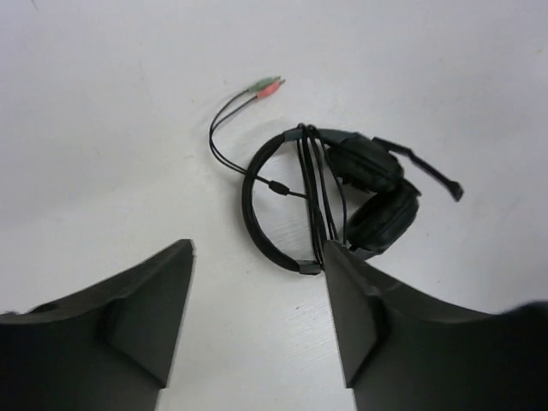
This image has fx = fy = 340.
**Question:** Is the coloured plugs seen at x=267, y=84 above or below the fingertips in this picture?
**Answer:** above

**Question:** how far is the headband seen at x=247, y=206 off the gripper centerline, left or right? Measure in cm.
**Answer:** 2.6 cm left

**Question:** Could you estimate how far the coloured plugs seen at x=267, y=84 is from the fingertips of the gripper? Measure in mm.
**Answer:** around 303 mm

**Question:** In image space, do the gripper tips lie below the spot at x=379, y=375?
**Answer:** no

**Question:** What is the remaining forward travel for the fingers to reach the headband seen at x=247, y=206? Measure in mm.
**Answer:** around 154 mm

